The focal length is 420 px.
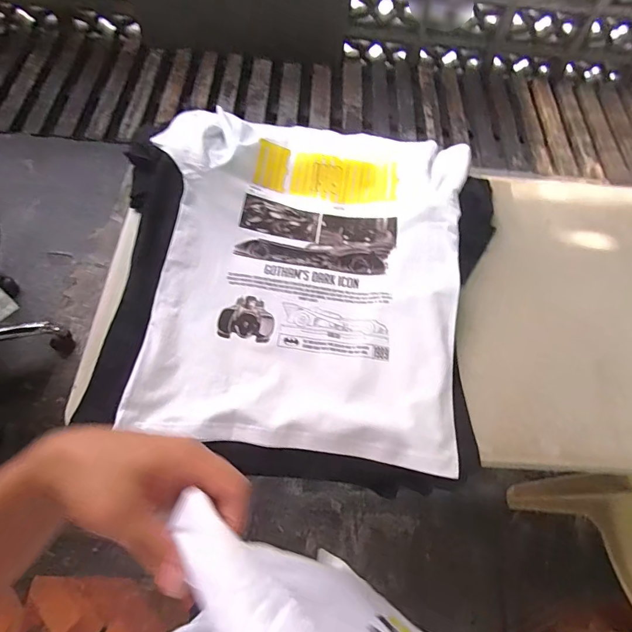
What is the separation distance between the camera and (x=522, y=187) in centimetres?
91.3

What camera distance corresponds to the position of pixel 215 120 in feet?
2.678

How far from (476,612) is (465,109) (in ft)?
8.004

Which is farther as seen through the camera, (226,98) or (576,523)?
(226,98)

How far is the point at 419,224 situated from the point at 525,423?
0.386 m

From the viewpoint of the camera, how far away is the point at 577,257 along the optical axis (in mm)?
840

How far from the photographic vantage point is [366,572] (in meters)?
1.257

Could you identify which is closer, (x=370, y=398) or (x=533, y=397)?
(x=370, y=398)

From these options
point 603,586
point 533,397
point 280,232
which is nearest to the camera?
point 533,397

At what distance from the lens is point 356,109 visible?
230.3 cm

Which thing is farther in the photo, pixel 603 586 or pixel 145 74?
pixel 145 74

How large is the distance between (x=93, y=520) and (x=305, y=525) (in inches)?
45.93

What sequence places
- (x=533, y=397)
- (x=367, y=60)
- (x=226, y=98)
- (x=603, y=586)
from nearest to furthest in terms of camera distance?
(x=533, y=397) < (x=603, y=586) < (x=226, y=98) < (x=367, y=60)

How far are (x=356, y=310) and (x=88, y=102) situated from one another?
235.0 cm

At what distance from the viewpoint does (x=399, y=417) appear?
2.034ft

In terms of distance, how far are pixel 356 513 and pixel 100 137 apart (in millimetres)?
2128

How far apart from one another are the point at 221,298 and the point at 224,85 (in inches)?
81.11

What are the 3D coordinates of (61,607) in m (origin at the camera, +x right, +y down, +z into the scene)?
(-0.690, 0.789, 1.132)

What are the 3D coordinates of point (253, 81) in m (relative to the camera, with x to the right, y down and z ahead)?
(-0.347, -1.305, 2.331)

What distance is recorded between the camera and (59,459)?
0.887 ft

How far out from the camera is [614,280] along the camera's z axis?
0.826 metres

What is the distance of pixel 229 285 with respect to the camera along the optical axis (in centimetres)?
72.5

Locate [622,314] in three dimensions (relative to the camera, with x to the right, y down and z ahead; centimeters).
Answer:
(58.2, -0.3, 79.3)
